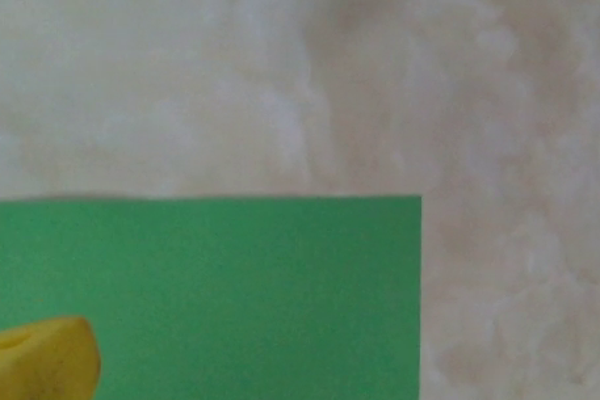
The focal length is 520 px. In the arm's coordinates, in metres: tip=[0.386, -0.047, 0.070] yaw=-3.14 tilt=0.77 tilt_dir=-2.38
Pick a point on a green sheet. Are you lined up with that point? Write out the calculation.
Green sheet: pixel (255, 321)
Where the gripper would land, going straight down: (236, 292)
Offset right in the image ≈ 0.005 m
Offset up in the image ≈ -0.009 m
Image right, in the arm's axes = (cos(yaw), sin(yaw)) = (cos(-3.14), sin(-3.14)) = (-1.000, -0.002)
Image up, in the arm's axes = (-sin(yaw), cos(yaw)) = (0.002, -1.000)
Move = offset right × image right + offset up × image up = 0.005 × (-1.000, -0.002) + (-0.009) × (0.002, -1.000) = (-0.005, 0.009) m
Target = tip + move = (0.386, -0.047) + (-0.005, 0.009) = (0.381, -0.038) m
Length of the move = √((-0.005)² + 0.009²) = 0.010 m
Lined up (within 0.02 m)? 0.010 < 0.02, so yes
